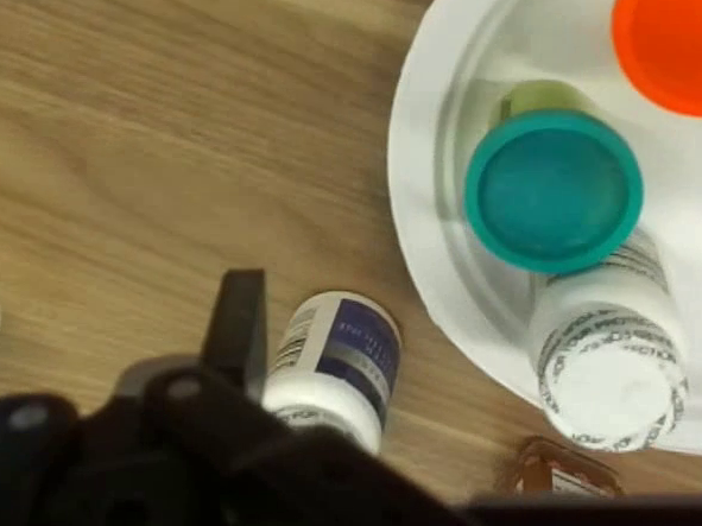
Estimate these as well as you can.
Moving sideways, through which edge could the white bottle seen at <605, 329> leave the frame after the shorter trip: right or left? right
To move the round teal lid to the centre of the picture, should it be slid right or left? left
